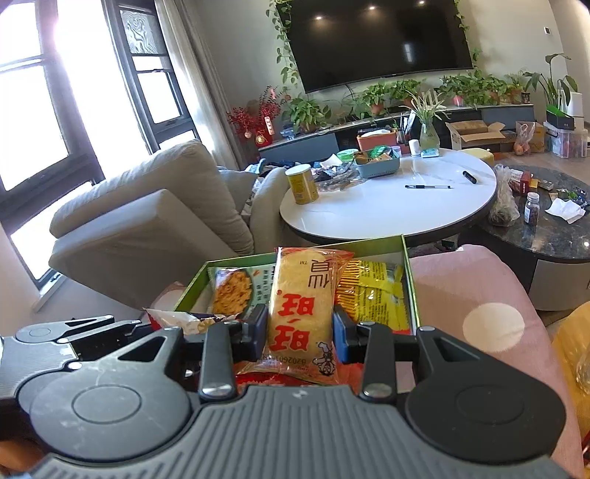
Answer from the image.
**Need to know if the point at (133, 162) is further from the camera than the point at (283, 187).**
yes

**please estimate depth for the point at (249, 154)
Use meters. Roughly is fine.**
2.3

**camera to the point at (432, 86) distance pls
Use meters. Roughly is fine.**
1.9

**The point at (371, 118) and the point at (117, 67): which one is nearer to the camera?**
point at (117, 67)

